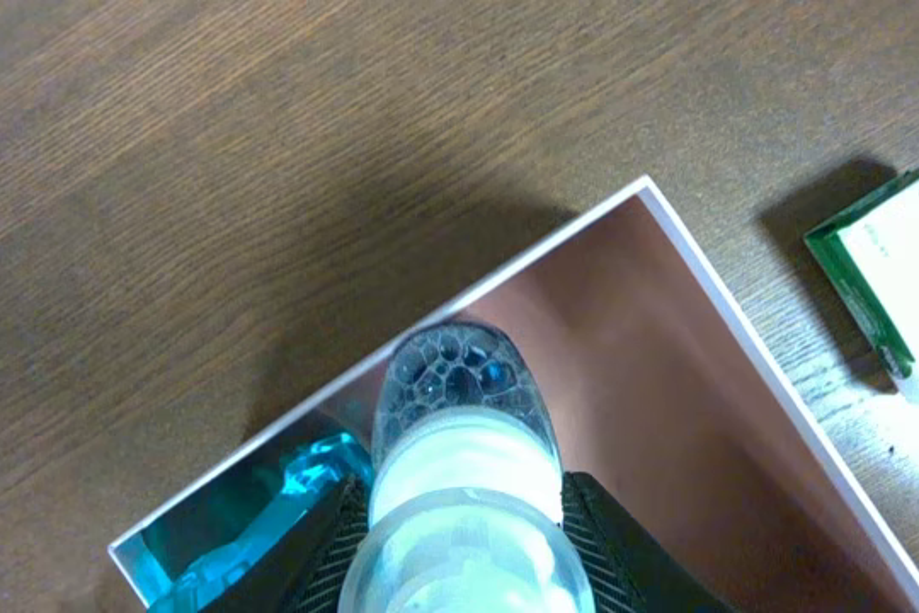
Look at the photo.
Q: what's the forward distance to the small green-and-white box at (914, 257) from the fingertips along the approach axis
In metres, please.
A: About 0.133 metres
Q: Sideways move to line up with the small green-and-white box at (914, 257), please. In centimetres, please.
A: 17.6 centimetres to the right
